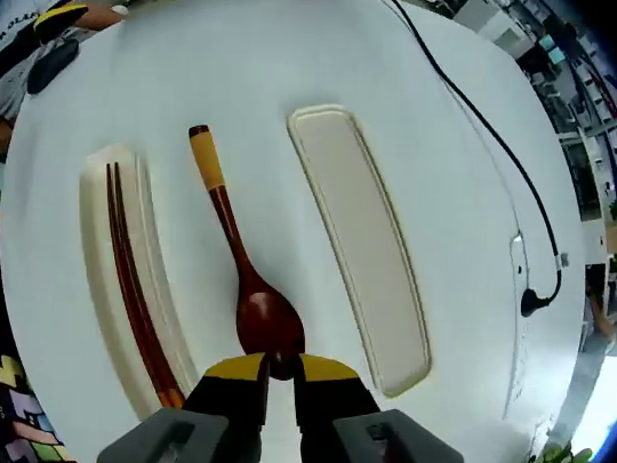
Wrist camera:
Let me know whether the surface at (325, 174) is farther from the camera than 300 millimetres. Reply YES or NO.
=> NO.
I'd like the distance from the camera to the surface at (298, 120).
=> 173 millimetres.
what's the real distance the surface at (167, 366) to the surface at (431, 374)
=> 218 millimetres.
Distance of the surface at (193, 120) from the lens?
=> 158 millimetres.
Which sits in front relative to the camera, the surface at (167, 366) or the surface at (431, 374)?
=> The surface at (167, 366).
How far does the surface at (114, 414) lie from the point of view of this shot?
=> 106 millimetres.
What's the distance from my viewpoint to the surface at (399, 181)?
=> 186 millimetres.
